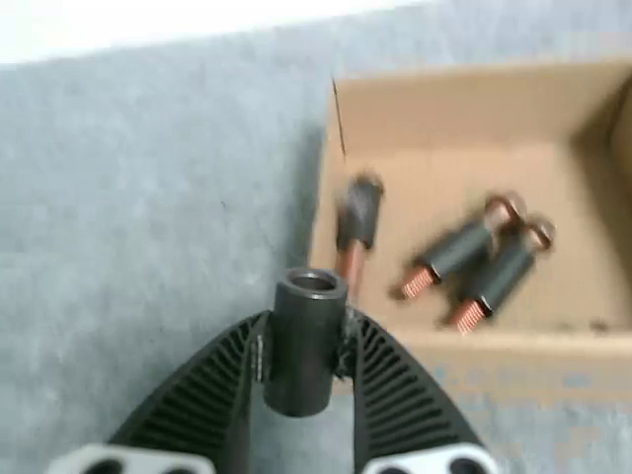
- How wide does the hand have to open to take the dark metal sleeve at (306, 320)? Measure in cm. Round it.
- About 2 centimeters
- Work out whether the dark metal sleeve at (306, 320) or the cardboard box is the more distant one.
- The cardboard box
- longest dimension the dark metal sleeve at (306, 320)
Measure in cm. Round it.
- About 4 centimeters
